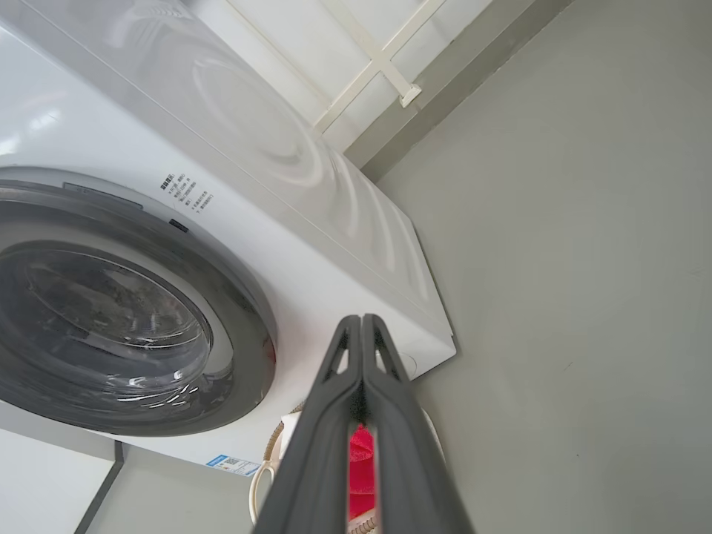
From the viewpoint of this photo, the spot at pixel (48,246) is 14.9 inches away.
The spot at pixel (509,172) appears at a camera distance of 29.3 inches.
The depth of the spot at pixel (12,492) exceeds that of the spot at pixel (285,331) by 33.9 inches.
